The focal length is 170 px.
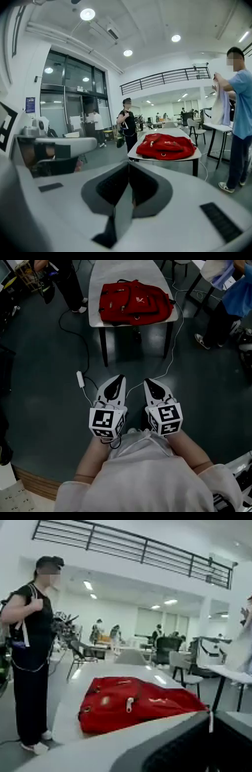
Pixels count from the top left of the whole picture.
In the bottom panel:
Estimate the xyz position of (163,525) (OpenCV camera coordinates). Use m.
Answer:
(0.814, -3.589, 4.558)

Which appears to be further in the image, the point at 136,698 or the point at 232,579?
the point at 232,579

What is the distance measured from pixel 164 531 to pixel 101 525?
1.791 m

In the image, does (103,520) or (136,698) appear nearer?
(136,698)

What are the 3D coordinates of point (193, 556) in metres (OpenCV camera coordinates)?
(1.830, -2.721, 4.622)

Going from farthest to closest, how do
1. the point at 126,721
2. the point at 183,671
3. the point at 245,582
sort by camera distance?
1. the point at 245,582
2. the point at 183,671
3. the point at 126,721

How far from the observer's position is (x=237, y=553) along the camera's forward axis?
4.750 meters

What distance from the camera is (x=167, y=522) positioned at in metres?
4.560

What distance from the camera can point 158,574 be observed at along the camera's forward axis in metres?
4.611

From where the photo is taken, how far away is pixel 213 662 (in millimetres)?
4011

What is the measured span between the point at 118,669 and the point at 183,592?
4.106 meters

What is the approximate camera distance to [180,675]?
2.354 metres

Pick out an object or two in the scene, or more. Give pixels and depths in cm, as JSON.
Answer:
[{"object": "backpack", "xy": [134, 703], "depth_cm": 57.4}]

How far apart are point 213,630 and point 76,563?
4.336 meters

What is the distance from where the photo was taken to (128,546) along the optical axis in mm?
4535

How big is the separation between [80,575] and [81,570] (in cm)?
42.0

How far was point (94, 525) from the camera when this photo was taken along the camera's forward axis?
14.554ft

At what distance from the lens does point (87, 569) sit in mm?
4543
